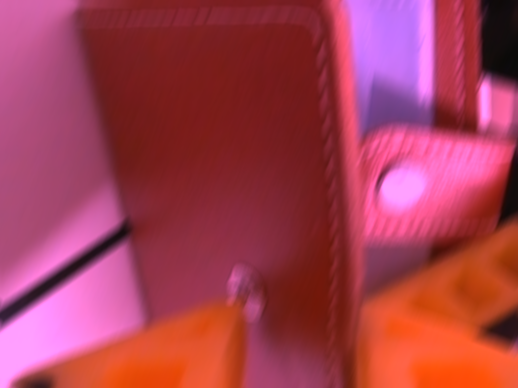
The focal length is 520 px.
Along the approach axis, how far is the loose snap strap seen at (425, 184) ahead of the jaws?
~11 mm.

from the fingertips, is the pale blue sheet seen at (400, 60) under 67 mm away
Yes.

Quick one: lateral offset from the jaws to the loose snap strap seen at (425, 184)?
Right: 23 mm.

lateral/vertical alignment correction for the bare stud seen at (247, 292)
Left: 9 mm, up: 5 mm.

